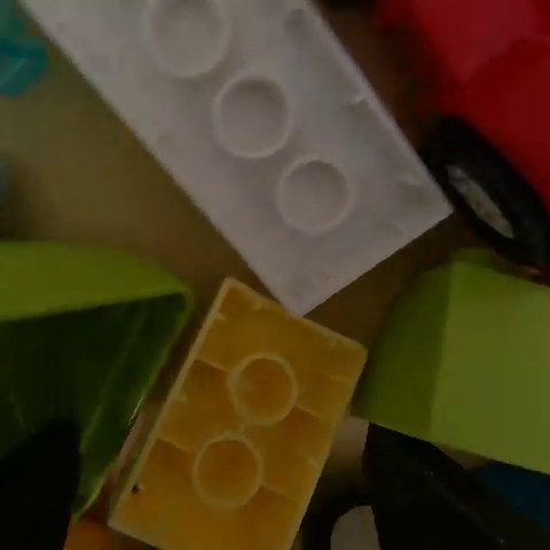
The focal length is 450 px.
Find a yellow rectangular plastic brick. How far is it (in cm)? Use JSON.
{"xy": [262, 389], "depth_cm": 9.2}
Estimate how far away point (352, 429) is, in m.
0.108
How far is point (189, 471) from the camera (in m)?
0.091
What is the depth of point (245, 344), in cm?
9.0
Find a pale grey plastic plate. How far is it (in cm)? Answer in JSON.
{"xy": [297, 173], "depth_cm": 7.5}
